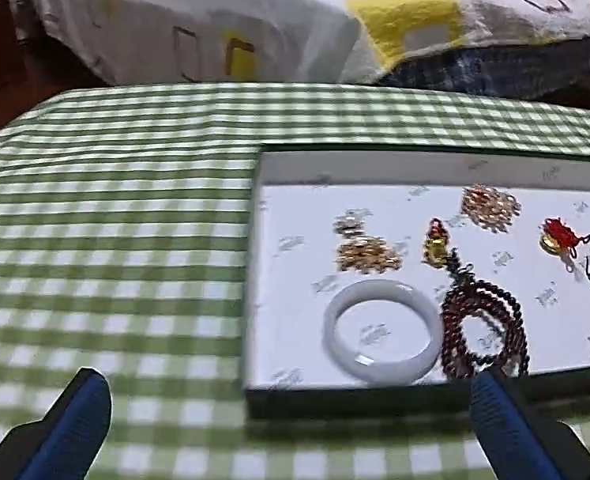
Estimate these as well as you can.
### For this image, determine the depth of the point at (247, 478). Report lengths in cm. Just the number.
21.1

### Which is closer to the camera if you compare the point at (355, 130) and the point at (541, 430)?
point at (541, 430)

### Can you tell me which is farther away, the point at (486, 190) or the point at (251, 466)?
point at (486, 190)

